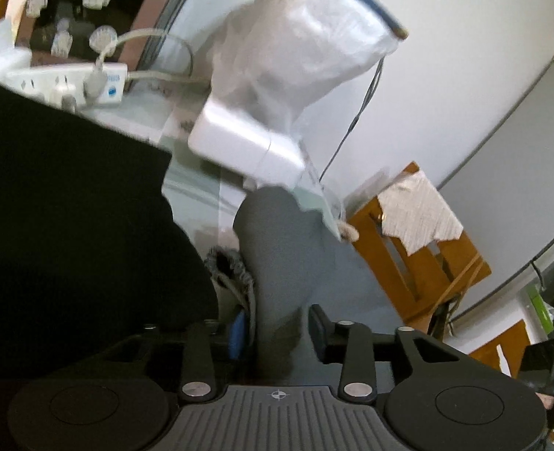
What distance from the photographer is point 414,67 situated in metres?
0.613

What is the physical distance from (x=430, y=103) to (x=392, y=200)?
34.2 centimetres

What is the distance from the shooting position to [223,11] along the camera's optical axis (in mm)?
457

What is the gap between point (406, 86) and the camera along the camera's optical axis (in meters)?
0.658

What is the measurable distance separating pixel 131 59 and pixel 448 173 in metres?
1.060

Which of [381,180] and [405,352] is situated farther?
[381,180]

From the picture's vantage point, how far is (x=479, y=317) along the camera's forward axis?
28.04 inches

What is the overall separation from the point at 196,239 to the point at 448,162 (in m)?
0.975

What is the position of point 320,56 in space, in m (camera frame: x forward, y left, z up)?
(0.249, -0.045, 0.178)

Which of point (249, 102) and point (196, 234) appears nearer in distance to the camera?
point (196, 234)

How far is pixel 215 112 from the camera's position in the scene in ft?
1.003

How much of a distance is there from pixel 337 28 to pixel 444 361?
29.2 cm

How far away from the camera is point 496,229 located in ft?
2.370

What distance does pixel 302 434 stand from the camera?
1.70 inches

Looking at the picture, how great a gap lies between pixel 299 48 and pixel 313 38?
0.060ft

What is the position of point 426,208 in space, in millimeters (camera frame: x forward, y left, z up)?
(734, -445, 55)

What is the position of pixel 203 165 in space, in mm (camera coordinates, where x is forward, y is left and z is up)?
(352, 97, 80)

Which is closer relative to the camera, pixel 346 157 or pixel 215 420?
pixel 215 420

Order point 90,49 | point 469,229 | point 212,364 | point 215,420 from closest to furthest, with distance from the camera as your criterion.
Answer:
point 215,420, point 212,364, point 90,49, point 469,229

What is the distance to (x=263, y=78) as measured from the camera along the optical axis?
0.930ft

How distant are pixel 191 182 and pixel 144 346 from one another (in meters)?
0.262

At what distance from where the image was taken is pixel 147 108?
1.235 feet

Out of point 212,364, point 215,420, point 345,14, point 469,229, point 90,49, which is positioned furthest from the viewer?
point 469,229
